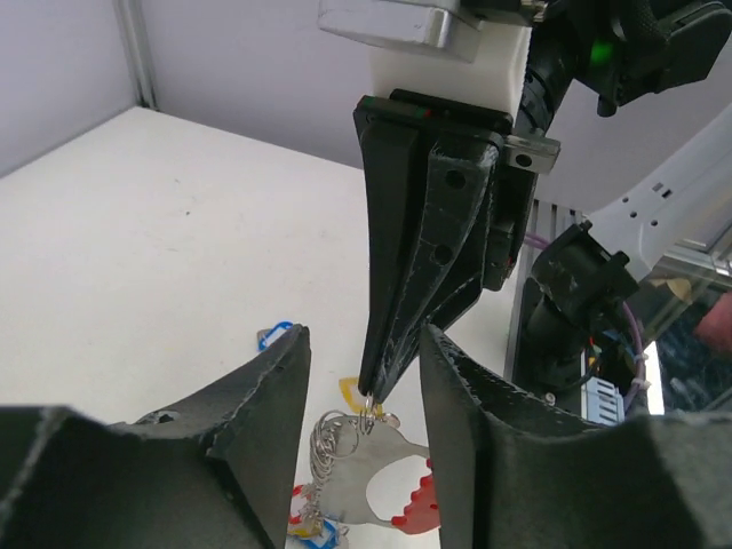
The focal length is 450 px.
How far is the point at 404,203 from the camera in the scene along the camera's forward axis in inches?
7.04

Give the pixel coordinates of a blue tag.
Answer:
(272, 335)

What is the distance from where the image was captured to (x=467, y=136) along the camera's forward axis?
0.159m

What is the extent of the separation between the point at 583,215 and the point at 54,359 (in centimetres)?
73.8

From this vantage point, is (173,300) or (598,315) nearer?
(598,315)

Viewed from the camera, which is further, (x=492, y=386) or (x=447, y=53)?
(x=447, y=53)

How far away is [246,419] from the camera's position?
0.245 ft

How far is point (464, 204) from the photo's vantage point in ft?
0.543

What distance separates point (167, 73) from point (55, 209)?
0.366 metres

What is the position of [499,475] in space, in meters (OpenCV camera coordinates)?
(0.019, 0.027, 0.062)

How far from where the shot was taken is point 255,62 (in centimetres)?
73.4

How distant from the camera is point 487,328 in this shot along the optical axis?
519 millimetres

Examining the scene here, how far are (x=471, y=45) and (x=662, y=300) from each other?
59.8 cm

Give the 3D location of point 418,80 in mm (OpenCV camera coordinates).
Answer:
(19, -74, 166)

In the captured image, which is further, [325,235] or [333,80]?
[333,80]

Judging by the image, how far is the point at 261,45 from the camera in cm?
71.3

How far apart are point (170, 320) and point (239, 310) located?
0.071 metres

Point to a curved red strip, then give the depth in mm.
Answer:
(421, 503), 244 mm

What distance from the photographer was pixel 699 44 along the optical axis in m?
0.211
